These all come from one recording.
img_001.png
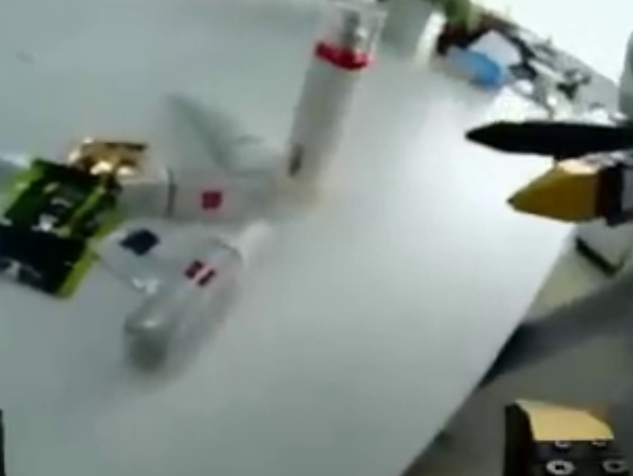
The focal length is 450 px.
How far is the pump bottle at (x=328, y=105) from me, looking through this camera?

332 mm

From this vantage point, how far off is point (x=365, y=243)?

359 mm

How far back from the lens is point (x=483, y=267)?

387 mm

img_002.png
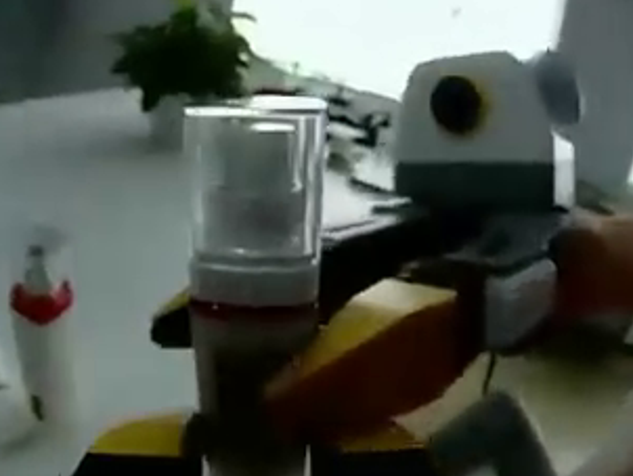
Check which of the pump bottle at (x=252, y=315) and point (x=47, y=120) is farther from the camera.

point (x=47, y=120)

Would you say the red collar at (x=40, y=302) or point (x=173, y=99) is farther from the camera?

point (x=173, y=99)

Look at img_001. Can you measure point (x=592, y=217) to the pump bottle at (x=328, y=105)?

208 mm

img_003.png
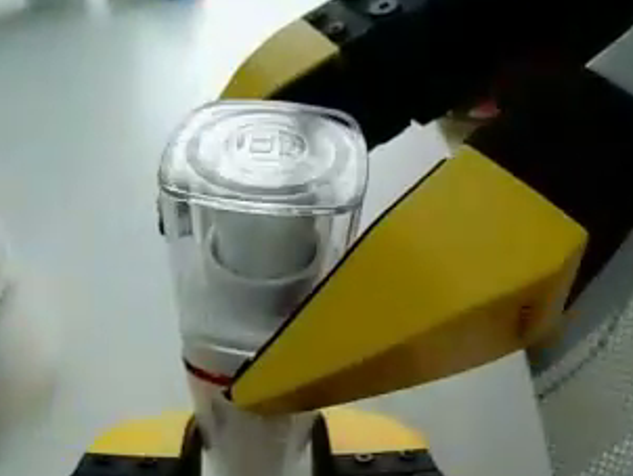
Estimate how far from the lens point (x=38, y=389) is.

136 mm

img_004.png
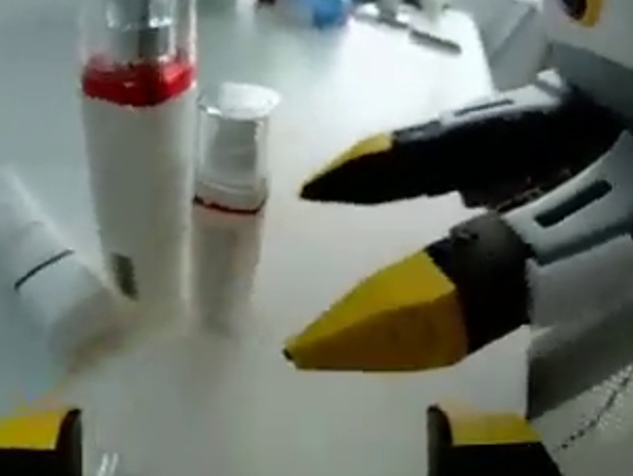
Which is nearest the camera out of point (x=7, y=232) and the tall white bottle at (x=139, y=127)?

the tall white bottle at (x=139, y=127)

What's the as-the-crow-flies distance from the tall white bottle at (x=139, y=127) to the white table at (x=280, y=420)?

140 mm

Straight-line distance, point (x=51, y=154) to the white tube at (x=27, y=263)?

160 mm

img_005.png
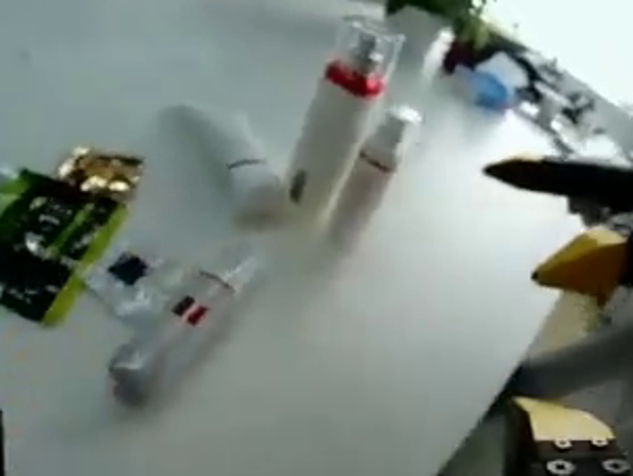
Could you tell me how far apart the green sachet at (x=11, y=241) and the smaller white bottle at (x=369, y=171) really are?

248 mm

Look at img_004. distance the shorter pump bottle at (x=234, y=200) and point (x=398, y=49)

708 mm

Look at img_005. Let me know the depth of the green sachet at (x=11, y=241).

236 mm

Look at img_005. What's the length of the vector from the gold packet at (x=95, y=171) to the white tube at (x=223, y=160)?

106 mm

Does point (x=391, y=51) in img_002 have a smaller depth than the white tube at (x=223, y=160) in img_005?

nope

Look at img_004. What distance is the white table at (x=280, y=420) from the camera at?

191 mm

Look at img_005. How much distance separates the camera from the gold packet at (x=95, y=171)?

319 mm

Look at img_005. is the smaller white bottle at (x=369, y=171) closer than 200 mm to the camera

nope

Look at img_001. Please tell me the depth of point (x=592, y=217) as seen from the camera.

206 mm

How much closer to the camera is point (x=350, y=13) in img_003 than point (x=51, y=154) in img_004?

227 mm

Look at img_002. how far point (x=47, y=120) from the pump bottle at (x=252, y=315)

1144 mm

